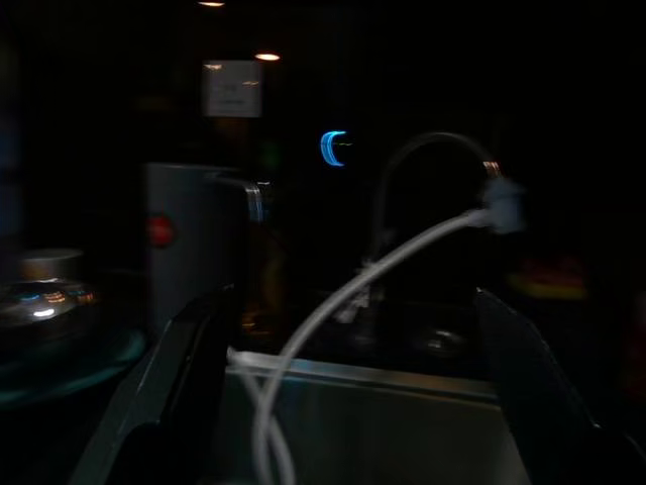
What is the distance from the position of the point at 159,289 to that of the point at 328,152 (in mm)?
297

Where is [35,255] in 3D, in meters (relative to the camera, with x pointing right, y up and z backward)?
(-0.438, -0.027, -0.617)

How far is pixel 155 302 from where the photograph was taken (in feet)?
1.723

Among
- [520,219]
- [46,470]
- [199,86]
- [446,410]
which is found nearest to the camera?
[46,470]

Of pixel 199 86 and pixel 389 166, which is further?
pixel 199 86

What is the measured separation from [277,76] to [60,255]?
428 millimetres

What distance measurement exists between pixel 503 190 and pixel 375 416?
0.311 metres

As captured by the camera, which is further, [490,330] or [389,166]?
[389,166]

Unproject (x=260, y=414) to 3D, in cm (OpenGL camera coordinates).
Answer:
(-6.2, -17.7, -40.6)

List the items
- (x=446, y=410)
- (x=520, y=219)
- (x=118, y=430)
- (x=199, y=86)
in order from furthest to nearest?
(x=199, y=86) → (x=446, y=410) → (x=520, y=219) → (x=118, y=430)

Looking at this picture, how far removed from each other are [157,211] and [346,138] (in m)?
0.275

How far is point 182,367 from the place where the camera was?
7.3 centimetres

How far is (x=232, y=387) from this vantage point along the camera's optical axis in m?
0.522

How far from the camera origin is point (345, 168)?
1.948 feet

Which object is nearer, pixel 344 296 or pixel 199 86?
pixel 344 296

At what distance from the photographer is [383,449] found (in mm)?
510

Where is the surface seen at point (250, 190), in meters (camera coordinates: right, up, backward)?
(-0.073, 0.048, -0.412)

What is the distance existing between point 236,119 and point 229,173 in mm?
151

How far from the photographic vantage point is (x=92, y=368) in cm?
43.6

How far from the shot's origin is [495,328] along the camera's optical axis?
0.096m

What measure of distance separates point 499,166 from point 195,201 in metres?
0.347

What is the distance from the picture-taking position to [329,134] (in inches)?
23.19

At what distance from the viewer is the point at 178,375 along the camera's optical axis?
72mm
